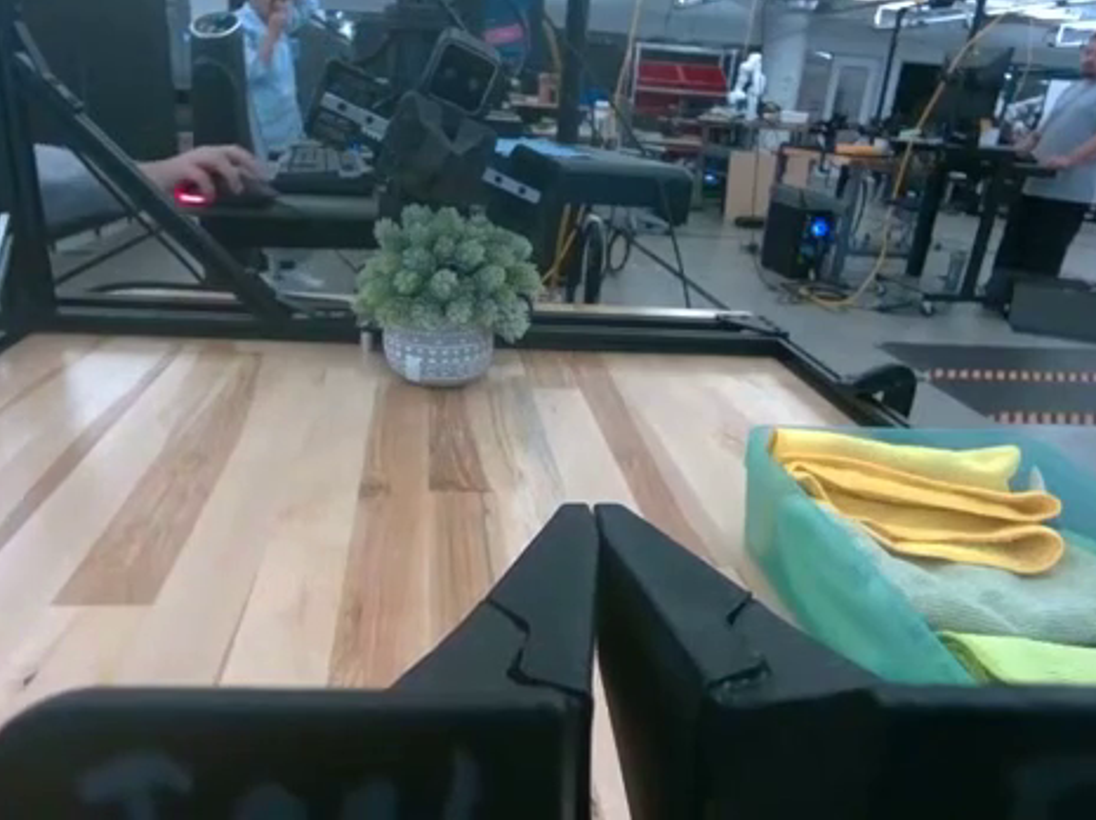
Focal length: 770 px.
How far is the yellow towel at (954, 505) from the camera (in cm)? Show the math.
Actual size ≈ 12.7 cm
Endpoints: (810, 494), (1059, 513)
Size in pixels = √((1059 - 810)² + (513 - 494)²) = 250 px
Depth = focal length · actual size / size in pixels = 770 · 12.7 / 250 = 39.1 cm
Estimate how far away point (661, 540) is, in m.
0.091
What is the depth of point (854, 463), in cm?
41.8
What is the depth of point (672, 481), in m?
0.513
